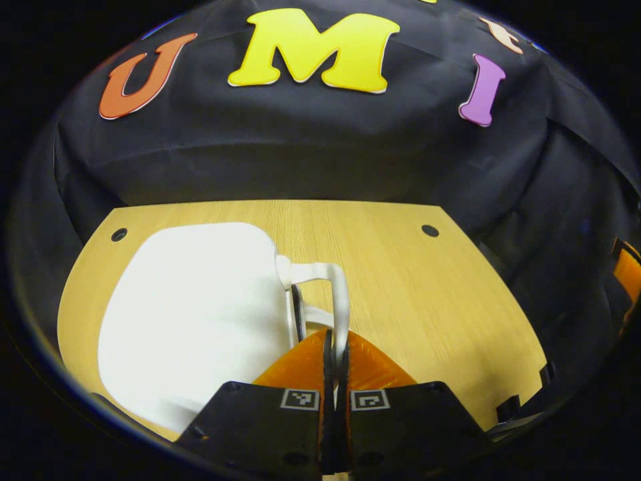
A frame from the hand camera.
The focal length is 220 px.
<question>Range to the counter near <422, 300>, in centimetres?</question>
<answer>Its depth is about 33.2 centimetres.</answer>
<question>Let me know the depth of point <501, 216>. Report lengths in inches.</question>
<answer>That's 22.7 inches.</answer>
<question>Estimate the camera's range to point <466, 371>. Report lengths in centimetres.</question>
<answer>Approximately 21.8 centimetres.</answer>
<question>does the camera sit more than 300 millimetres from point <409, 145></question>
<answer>yes</answer>
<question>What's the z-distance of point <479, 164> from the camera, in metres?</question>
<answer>Roughly 0.478 metres from the viewpoint.</answer>
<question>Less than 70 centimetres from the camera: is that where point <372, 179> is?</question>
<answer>yes</answer>
